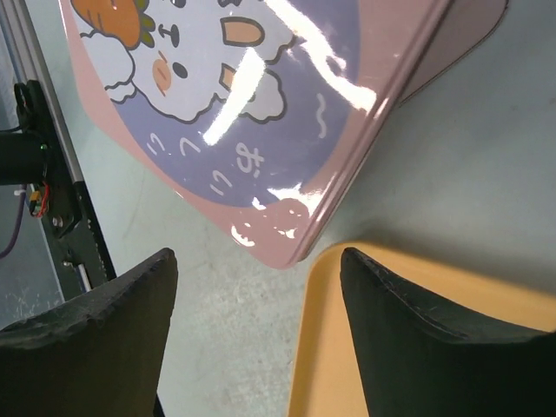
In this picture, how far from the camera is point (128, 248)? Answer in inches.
Maybe 15 inches.
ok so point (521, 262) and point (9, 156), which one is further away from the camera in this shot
Point (9, 156), by depth.
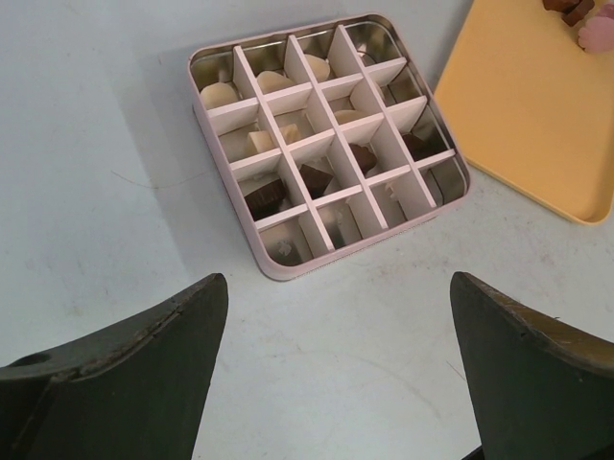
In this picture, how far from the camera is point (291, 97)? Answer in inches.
Maybe 13 inches.
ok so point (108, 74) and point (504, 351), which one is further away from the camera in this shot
Point (108, 74), by depth.
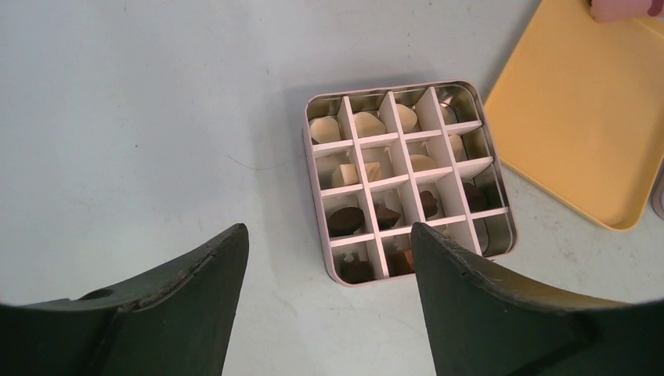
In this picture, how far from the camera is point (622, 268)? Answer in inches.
Maybe 15 inches.
